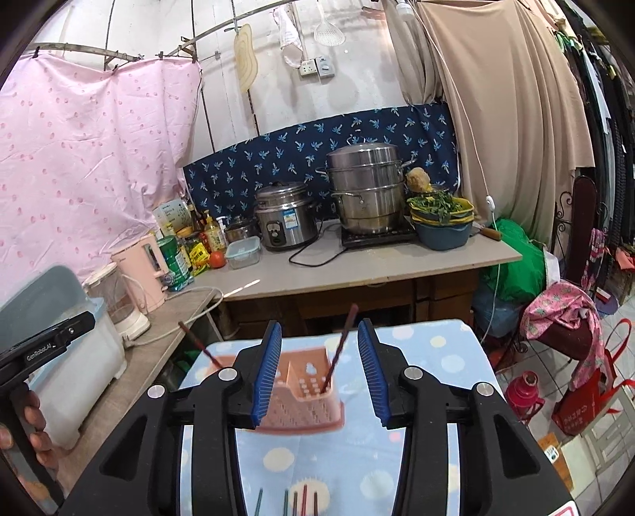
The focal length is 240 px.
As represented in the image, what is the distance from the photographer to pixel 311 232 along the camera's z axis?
3.405ft

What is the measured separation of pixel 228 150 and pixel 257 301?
0.788 m

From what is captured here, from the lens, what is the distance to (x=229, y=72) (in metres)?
0.986

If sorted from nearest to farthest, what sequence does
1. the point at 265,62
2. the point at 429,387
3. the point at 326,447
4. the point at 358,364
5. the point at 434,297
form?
the point at 429,387 → the point at 326,447 → the point at 358,364 → the point at 434,297 → the point at 265,62

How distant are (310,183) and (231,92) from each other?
28.29 inches

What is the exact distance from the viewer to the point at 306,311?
0.886 meters

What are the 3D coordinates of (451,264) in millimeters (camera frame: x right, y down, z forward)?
(404, -7, 679)

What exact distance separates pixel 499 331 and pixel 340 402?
3.129ft

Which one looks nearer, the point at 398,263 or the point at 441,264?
the point at 441,264

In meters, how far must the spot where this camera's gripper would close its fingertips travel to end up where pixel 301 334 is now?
0.890

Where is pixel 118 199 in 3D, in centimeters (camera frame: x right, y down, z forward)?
(-80.9, -27.0, 71.9)

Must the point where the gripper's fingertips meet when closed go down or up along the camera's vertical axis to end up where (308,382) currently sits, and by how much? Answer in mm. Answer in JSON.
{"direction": "down", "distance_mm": 148}

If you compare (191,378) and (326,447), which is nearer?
(326,447)

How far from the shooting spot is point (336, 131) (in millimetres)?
1030

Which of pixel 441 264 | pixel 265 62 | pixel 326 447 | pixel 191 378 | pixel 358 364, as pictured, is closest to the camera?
pixel 326 447

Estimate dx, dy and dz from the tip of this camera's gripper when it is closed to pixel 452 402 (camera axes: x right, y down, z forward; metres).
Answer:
(0.044, 0.009, -0.065)

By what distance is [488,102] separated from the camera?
0.715 m

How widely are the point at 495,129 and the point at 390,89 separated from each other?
1.890ft

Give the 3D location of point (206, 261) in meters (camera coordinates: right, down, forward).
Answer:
(-0.501, -0.025, 1.022)

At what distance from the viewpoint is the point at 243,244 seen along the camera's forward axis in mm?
1015

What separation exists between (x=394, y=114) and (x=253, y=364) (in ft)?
4.017

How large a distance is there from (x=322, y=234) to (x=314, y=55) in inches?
38.15

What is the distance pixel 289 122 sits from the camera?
44.22 inches

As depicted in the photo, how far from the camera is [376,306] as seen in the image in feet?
2.856

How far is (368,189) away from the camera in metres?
0.778

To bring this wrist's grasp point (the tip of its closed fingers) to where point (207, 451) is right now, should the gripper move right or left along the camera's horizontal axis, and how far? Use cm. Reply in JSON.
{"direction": "left", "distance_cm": 2.9}

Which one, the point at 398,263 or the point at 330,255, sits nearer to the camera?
the point at 398,263
